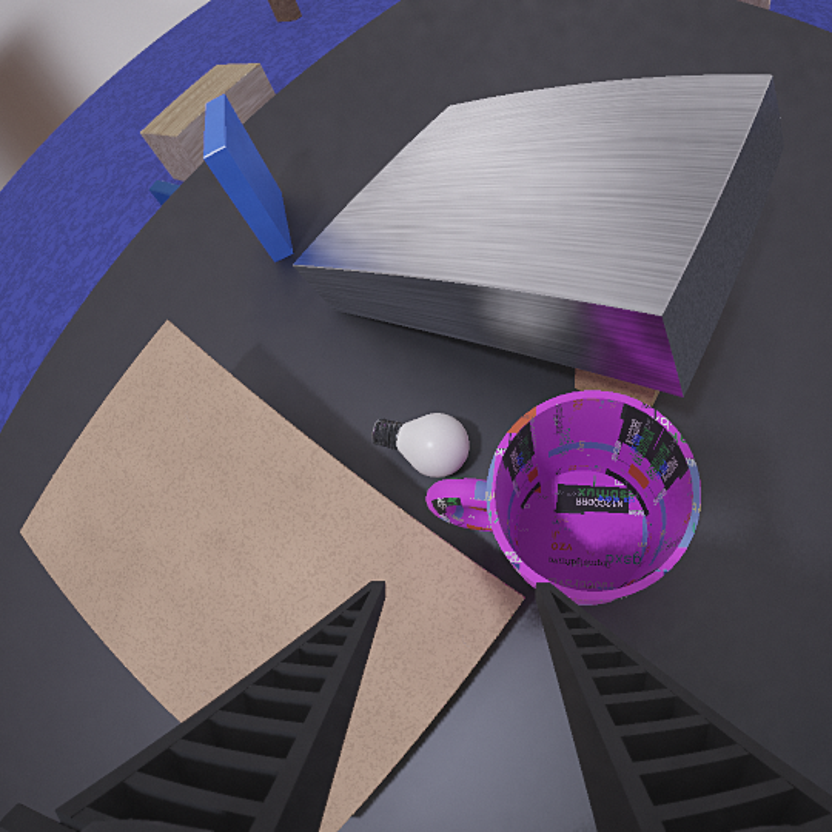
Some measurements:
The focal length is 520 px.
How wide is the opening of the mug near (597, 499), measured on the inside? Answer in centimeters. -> approx. 6.5cm
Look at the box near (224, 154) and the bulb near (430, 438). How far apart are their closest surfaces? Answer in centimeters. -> approx. 16.1cm
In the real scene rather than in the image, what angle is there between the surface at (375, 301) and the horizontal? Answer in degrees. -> approx. 90 degrees
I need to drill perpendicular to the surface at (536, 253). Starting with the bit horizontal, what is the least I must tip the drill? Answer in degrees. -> approx. 68 degrees
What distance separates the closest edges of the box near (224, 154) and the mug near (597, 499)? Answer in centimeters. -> approx. 22.0cm
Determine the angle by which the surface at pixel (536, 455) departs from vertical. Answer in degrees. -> approx. 2 degrees
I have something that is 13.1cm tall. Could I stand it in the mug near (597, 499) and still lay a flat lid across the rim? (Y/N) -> N
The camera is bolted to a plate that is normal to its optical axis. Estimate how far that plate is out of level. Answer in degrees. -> approx. 28 degrees
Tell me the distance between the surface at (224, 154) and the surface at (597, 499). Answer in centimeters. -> approx. 27.6cm
